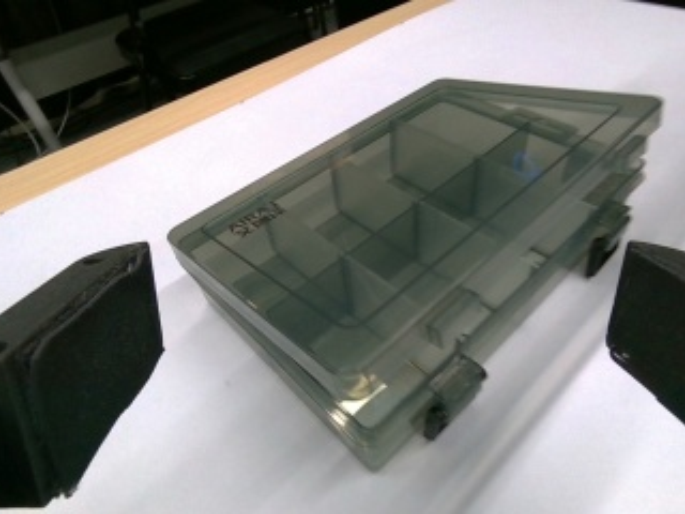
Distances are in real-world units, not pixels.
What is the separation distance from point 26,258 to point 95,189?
0.225 ft

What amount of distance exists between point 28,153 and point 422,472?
193.0cm

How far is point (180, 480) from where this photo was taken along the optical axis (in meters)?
0.18

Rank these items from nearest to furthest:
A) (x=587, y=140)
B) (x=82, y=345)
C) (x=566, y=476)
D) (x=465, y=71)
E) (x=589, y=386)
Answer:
(x=82, y=345) → (x=566, y=476) → (x=589, y=386) → (x=587, y=140) → (x=465, y=71)

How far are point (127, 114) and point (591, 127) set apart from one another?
1903 millimetres

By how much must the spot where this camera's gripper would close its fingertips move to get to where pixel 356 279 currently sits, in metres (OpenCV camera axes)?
(-0.006, 0.008, 0.091)

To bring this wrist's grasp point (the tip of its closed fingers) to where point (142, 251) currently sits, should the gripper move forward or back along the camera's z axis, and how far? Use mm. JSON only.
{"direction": "back", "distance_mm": 24}

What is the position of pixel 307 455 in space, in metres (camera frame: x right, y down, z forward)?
(-0.014, 0.079, 0.185)

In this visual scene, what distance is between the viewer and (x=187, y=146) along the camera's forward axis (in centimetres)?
36.2

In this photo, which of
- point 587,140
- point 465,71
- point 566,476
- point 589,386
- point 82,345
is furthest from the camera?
point 465,71

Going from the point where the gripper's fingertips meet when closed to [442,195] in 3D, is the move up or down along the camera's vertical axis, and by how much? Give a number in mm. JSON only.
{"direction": "up", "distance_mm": 33}

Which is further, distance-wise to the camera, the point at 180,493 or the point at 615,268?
the point at 615,268

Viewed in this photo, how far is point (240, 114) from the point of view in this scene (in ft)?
1.27

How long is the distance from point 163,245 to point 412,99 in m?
0.18

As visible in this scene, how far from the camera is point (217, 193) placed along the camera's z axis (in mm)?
314

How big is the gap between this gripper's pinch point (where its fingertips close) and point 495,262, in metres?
0.09

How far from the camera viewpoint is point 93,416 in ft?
0.24

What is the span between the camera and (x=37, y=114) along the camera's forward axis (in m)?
1.41

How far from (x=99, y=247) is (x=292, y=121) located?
171 mm

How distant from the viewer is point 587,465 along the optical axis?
17.1cm

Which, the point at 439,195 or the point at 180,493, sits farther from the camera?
the point at 439,195

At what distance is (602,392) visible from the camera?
19.0cm

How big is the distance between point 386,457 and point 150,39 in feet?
4.12

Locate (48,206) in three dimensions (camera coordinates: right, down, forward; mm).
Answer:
(-204, -35, 324)

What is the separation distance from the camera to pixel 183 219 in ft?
0.98

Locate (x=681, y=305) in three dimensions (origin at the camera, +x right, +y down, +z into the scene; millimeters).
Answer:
(57, 8, 76)

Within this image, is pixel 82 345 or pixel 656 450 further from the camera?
pixel 656 450
